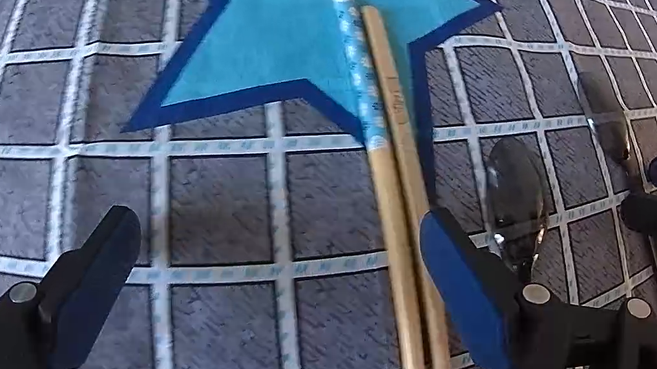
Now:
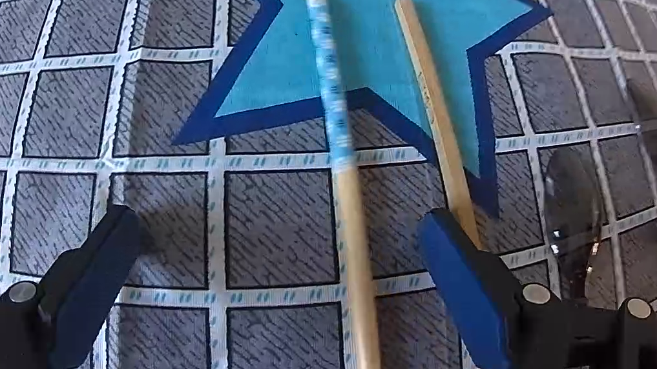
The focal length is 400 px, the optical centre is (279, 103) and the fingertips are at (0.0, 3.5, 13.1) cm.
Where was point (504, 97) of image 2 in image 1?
[444, 89]
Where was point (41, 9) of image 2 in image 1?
[8, 7]
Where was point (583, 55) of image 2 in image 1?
[532, 49]
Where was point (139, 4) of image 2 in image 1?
[97, 2]
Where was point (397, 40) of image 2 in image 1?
[339, 34]
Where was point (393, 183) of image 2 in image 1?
[329, 169]
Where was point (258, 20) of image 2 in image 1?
[206, 16]
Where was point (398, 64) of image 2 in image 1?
[338, 56]
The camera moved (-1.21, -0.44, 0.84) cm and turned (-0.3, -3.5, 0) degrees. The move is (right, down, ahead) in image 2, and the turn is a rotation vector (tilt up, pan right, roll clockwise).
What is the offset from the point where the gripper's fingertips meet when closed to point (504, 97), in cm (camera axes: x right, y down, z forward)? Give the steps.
Same point in image 1: (444, 89)
Lens distortion: too large to triangulate
Depth by eye ≈ 14.0 cm
Right of the camera ≈ 8.9 cm
Down from the camera ≈ -0.2 cm
Offset = (right, down, depth) - fingertips = (8.9, -0.2, 14.0) - (0.0, 3.5, 13.1) = (8.9, -3.7, 0.9) cm
Between the fingers? no
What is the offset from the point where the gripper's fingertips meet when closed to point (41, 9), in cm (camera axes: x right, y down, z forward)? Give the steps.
Same point in image 1: (8, 7)
Lens distortion: too large to triangulate
Depth by eye ≈ 15.4 cm
Right of the camera ≈ -10.7 cm
Down from the camera ≈ -4.3 cm
Offset = (right, down, depth) - fingertips = (-10.7, -4.3, 15.4) - (0.0, 3.5, 13.1) = (-10.7, -7.8, 2.3) cm
Between the fingers? no
